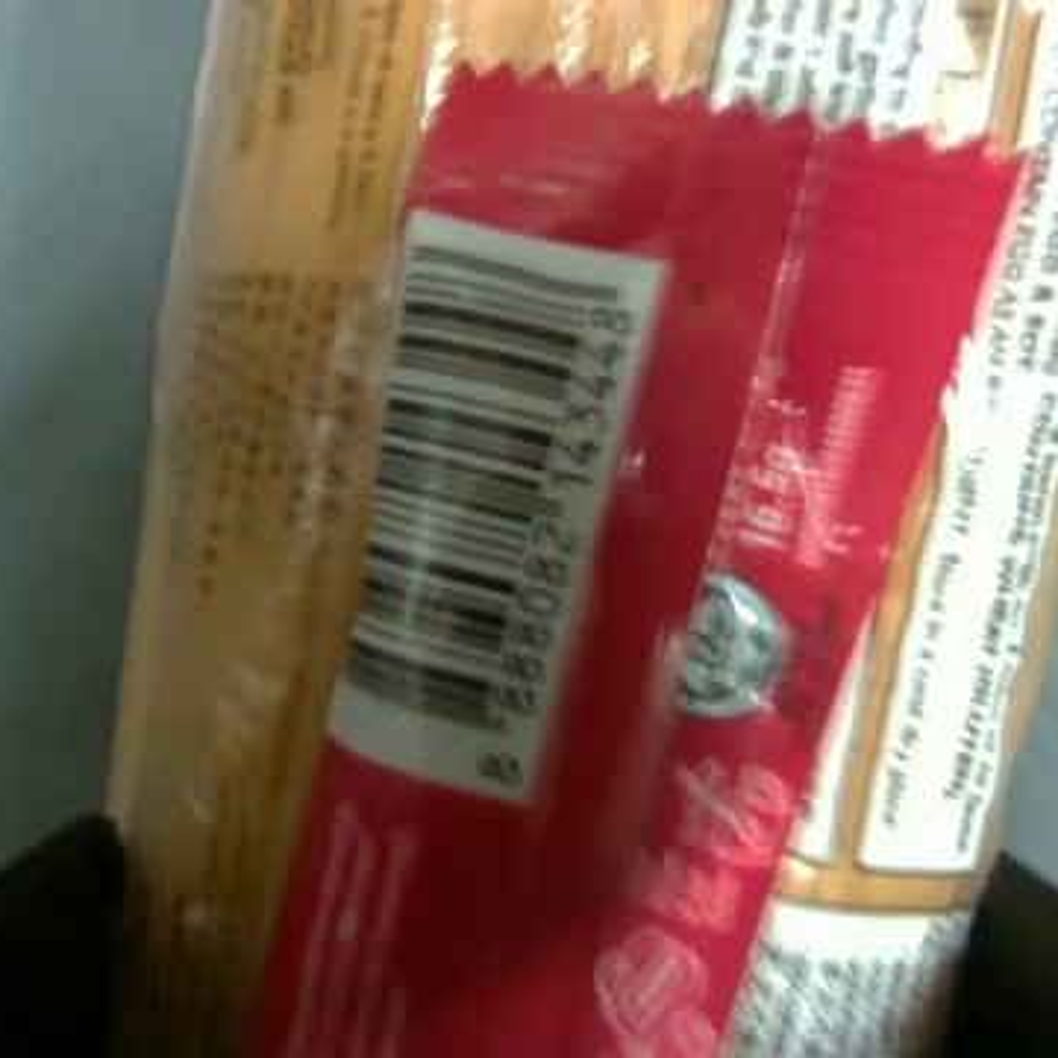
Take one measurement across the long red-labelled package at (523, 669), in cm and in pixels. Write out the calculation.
Real span ~ 5.4 cm
Edges: (463, 998), (629, 93)
Span in the image = sqrt((629 - 463)**2 + (998 - 93)**2) = 920 px
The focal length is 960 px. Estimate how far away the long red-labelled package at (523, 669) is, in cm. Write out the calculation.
Depth = focal length * real span / span in the image = 960 * 5.4 / 920 = 5.6 cm
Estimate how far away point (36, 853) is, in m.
0.083
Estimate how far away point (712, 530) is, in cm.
5.3
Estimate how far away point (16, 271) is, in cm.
10.0
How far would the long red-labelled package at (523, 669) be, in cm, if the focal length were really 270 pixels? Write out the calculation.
Depth = focal length * real span / span in the image = 270 * 5.4 / 920 = 1.6 cm
